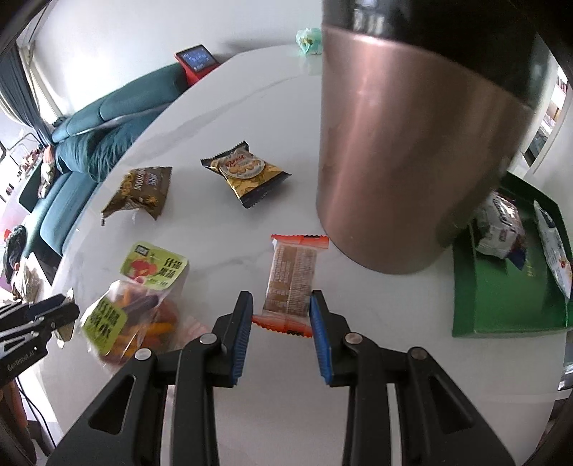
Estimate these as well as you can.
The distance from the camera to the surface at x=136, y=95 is 72.1 cm.
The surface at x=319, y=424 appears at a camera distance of 12.3 cm.
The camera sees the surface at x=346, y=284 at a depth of 17.5 cm.
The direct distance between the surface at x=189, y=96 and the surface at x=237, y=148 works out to 33.7 cm.
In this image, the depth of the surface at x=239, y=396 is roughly 14.0 cm.
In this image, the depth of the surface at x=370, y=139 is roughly 9.2 cm.
